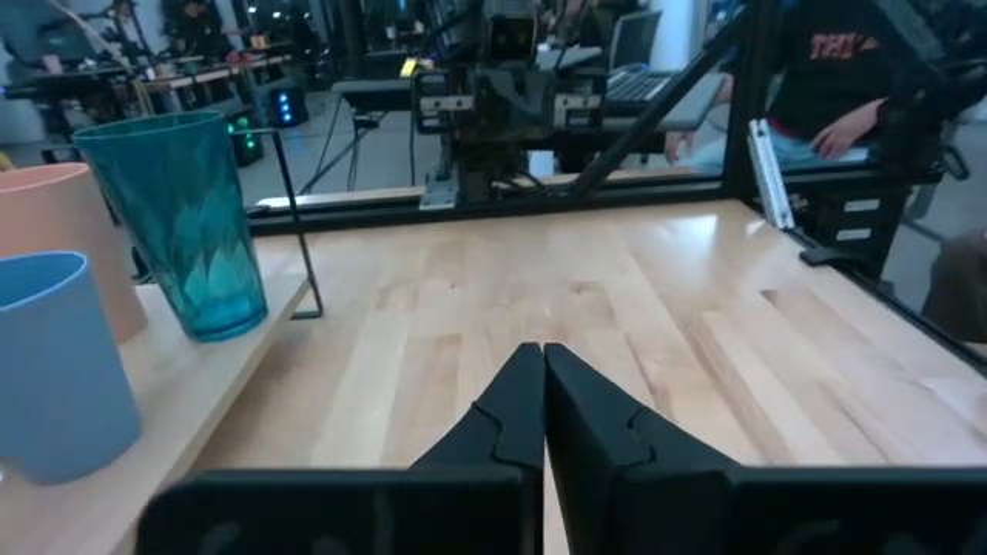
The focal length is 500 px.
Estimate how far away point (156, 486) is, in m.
0.259
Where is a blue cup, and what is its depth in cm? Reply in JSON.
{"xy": [56, 363], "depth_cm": 23.9}
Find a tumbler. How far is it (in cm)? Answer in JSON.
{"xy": [176, 224], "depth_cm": 33.3}
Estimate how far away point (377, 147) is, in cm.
126.7
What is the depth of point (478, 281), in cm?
53.1
